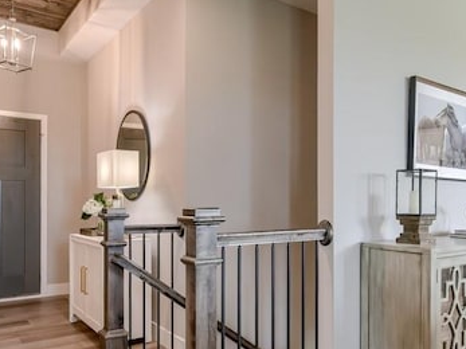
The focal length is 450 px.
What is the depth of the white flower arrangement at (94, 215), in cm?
387.5
